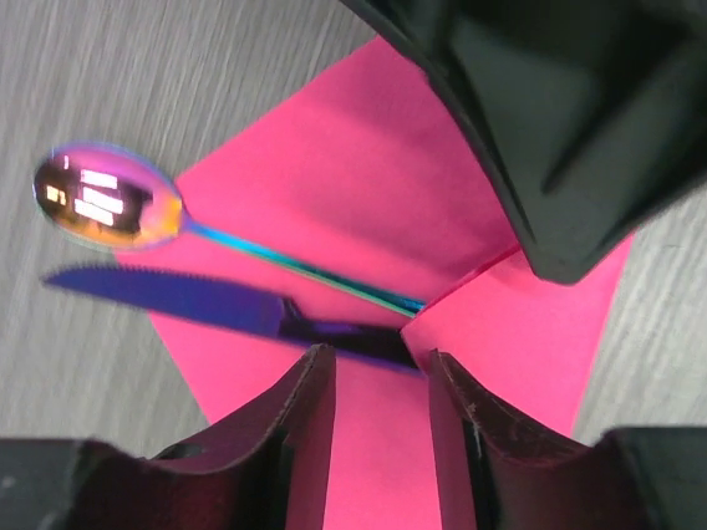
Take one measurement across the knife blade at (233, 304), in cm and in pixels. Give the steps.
Physical span ~ 2.0 cm
Edge pixels: (228, 328), (239, 282)
Span in pixels = sqrt((239 - 228)**2 + (328 - 282)**2) = 47 px
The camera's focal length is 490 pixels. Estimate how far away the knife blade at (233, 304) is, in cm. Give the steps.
Depth = focal length * physical span / span in pixels = 490 * 2.0 / 47 = 20.9 cm
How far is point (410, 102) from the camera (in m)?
0.181
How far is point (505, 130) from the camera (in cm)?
10.1
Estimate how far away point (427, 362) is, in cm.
18.1
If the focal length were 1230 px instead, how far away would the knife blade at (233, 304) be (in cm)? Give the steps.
Depth = focal length * physical span / span in pixels = 1230 * 2.0 / 47 = 52.3 cm
